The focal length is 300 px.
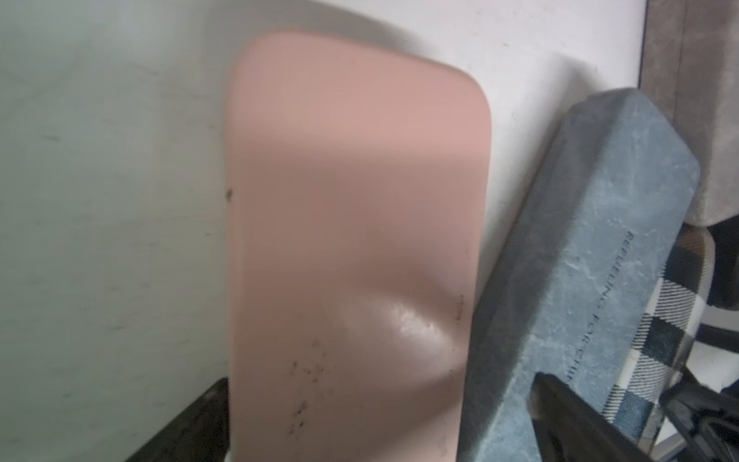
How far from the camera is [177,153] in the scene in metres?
0.084

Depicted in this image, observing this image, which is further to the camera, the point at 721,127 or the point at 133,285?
the point at 721,127

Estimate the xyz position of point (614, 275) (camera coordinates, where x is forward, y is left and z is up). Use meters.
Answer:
(0.117, -0.099, -0.017)

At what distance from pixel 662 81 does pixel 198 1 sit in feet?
0.636

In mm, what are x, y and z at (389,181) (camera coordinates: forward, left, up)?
(74, -5, 11)

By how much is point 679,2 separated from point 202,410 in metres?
0.238

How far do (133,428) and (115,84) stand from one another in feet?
0.293

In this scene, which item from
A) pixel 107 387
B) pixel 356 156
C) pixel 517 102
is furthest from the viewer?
pixel 517 102

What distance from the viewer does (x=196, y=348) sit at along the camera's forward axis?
3.85 inches

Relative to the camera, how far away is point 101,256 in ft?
0.277

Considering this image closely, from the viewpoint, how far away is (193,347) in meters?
0.097

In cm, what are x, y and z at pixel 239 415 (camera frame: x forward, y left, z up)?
(6.9, 2.7, -3.7)

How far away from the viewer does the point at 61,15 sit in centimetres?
7.0

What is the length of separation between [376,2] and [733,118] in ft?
0.548

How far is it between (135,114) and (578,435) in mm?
133

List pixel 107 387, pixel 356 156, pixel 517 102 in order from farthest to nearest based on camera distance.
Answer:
pixel 517 102
pixel 107 387
pixel 356 156

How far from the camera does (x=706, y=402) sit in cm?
13.8

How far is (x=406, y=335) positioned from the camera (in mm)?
79

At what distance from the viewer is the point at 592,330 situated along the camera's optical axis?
0.387 feet

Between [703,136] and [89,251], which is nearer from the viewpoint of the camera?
[89,251]

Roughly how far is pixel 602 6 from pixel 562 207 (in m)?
0.093

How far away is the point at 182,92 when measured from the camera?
0.266 ft

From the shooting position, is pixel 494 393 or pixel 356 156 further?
pixel 494 393
